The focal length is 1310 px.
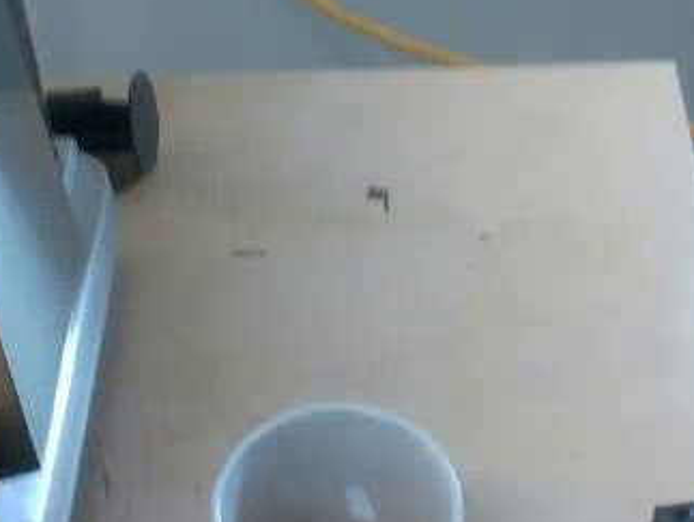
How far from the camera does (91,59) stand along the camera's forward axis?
1311 mm

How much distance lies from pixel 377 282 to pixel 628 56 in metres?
0.775

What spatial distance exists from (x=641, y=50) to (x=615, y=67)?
61.0 cm

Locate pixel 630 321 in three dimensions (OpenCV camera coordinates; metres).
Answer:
(0.127, 0.027, 0.599)

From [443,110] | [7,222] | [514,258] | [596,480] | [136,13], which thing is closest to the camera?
[7,222]

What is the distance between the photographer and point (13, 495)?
0.477m

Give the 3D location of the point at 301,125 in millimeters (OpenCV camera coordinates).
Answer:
(-24, -72, 702)

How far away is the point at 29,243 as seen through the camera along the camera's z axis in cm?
48.3

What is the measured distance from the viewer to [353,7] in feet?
4.195

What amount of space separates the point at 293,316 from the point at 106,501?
0.127 m

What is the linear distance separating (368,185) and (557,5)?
0.672 m

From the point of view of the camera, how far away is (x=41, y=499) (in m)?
0.477

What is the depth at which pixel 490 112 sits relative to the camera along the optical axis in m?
0.705

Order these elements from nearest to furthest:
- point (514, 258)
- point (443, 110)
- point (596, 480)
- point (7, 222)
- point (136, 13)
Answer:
point (7, 222), point (596, 480), point (514, 258), point (443, 110), point (136, 13)

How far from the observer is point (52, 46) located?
51.13 inches

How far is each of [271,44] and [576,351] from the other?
0.782 metres

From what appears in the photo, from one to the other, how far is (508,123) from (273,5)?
2.047 ft

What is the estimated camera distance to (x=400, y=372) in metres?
0.581

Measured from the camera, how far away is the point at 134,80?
664 mm

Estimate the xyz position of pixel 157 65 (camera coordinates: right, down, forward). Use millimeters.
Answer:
(-189, -196, 1318)

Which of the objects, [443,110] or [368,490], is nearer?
[368,490]

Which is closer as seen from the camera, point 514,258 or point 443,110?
point 514,258
